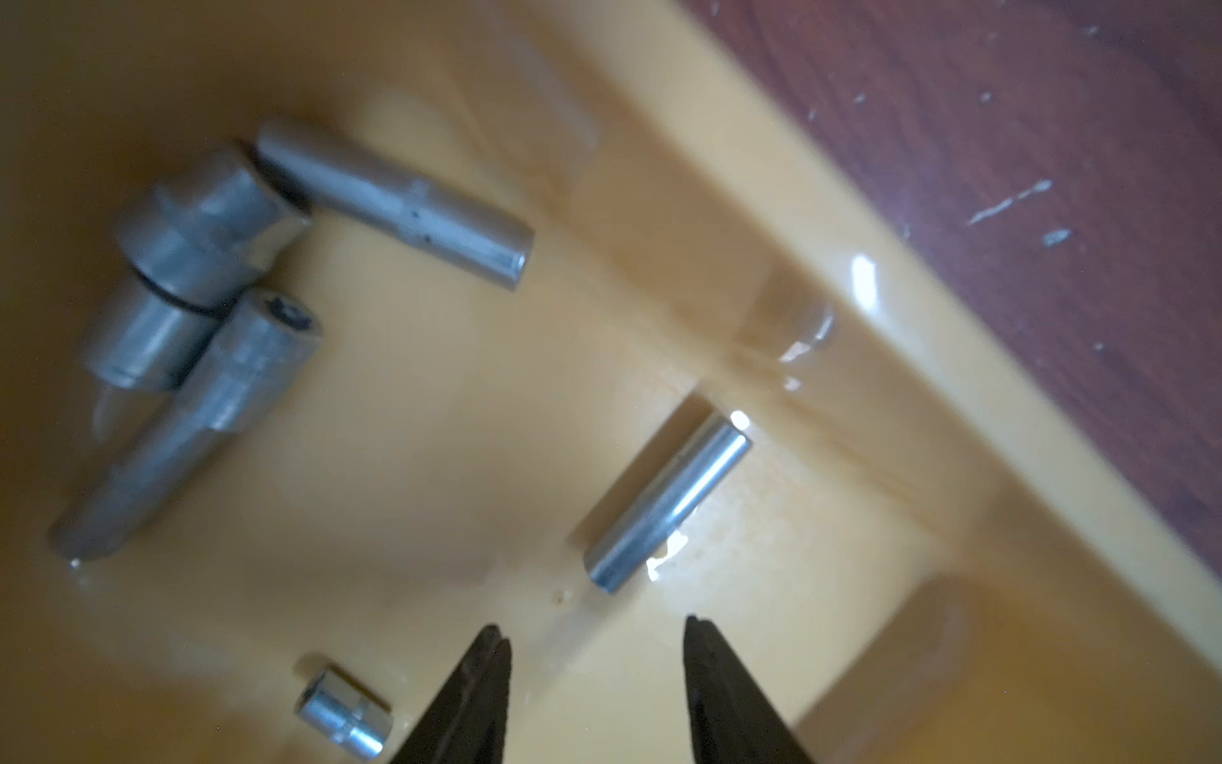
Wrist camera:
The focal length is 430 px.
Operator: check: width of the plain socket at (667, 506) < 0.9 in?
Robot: Yes
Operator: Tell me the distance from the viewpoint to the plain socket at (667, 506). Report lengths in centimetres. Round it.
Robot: 10 cm or so.
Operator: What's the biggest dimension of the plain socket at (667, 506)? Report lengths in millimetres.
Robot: I'd put the plain socket at (667, 506) at 51 mm.
